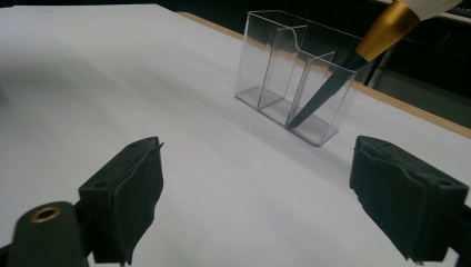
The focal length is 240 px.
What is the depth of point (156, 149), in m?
0.086
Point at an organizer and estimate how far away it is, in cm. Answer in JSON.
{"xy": [294, 50], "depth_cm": 22.8}
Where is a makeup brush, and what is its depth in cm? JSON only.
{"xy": [406, 12], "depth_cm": 18.8}
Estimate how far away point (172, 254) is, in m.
0.147
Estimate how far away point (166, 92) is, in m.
0.295
